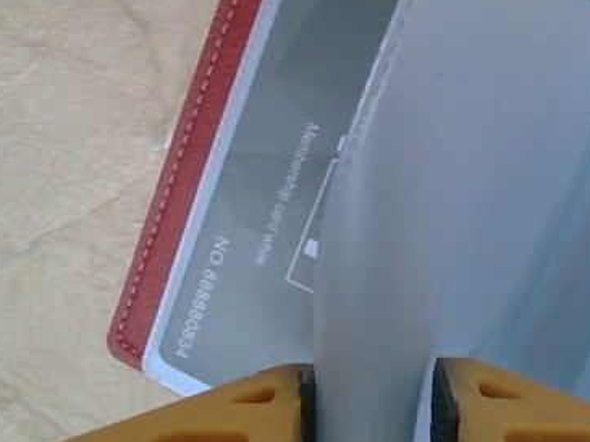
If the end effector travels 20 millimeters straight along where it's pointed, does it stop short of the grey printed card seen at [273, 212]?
yes
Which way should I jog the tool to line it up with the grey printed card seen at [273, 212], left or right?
In this image, the grey printed card seen at [273, 212] sits on the gripper's left.
